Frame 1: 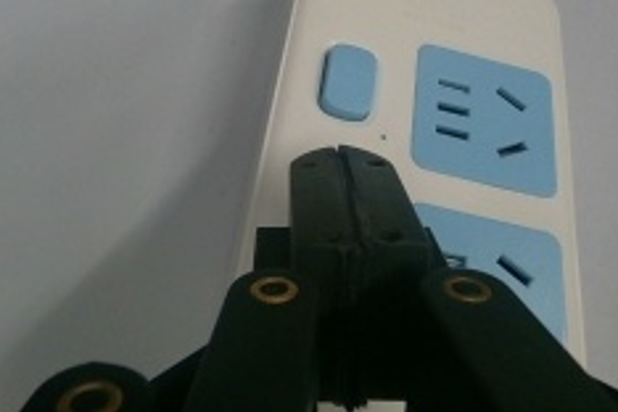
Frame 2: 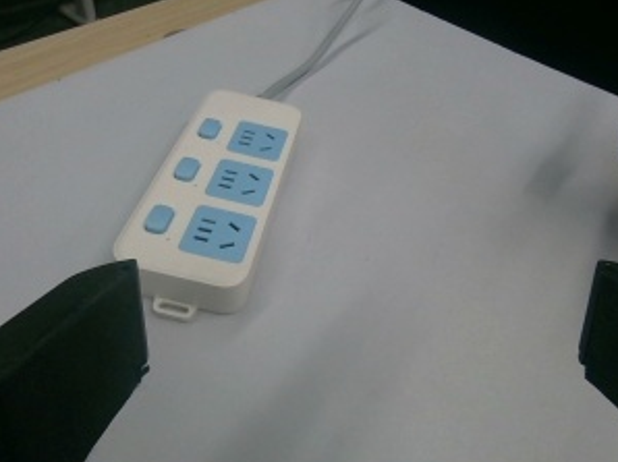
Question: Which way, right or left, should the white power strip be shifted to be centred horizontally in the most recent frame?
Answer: right

